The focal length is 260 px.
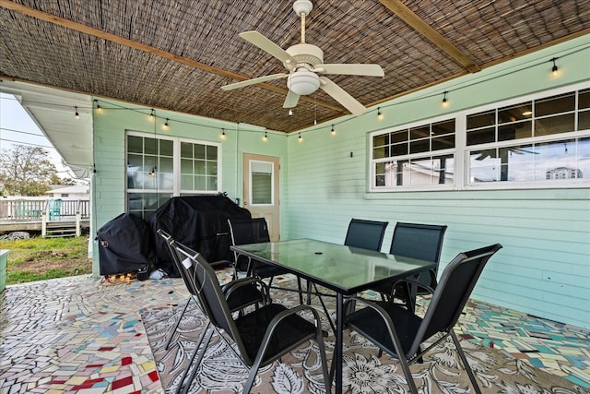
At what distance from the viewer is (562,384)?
66.6 inches

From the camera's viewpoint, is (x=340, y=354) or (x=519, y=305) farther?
(x=519, y=305)

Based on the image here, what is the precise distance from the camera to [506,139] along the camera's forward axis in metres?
2.99

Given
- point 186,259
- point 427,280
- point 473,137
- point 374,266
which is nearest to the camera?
point 186,259

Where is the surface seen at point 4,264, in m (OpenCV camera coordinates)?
(-3.67, 0.85, 3.24)

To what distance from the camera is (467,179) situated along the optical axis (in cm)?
328

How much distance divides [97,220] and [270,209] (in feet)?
10.5

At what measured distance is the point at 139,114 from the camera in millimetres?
4402

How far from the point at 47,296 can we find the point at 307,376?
137 inches

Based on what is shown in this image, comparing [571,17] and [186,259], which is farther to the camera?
[571,17]

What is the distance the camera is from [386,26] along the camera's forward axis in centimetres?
235

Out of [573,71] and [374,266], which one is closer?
[374,266]

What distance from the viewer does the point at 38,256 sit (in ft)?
17.8

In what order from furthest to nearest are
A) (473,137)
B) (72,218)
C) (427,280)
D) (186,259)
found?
(72,218)
(473,137)
(427,280)
(186,259)

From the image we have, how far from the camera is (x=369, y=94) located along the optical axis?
385 centimetres

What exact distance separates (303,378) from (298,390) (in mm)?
116

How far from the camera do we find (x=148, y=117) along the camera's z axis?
4492 mm

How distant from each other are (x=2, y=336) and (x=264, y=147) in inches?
185

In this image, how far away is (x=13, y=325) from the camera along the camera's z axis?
2.47 m

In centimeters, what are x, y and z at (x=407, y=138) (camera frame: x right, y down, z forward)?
(174, -89, 395)

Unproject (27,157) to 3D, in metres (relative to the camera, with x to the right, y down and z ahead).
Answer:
(-9.59, -1.42, 9.19)

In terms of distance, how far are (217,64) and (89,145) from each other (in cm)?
582

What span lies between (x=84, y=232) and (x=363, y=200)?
9.63 m
